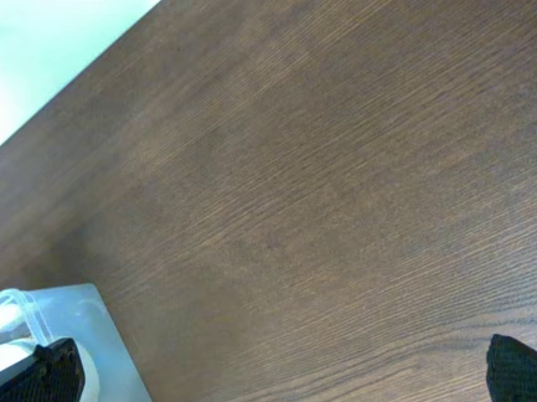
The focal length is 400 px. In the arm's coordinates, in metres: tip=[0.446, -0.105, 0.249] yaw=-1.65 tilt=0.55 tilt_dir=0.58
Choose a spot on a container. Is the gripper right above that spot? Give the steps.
Container: pixel (29, 320)
Where the gripper would land: (384, 255)
Offset right in the picture ≈ -0.292 m
Offset up in the picture ≈ -0.061 m
Picture right, in the arm's axes = (cos(yaw), sin(yaw)) = (cos(-1.65), sin(-1.65)) = (-0.079, -0.997)
Picture up, in the arm's axes = (-sin(yaw), cos(yaw)) = (0.997, -0.079)
Move = offset right × picture right + offset up × picture up = -0.292 × (-0.079, -0.997) + (-0.061) × (0.997, -0.079) = (-0.038, 0.296) m
New position = tip + move = (0.446, -0.105) + (-0.038, 0.296) = (0.408, 0.191) m
Distance to move = √((-0.038)² + 0.296²) = 0.298 m
Lined up (within 0.02 m)? 0.298 ≥ 0.02, so no
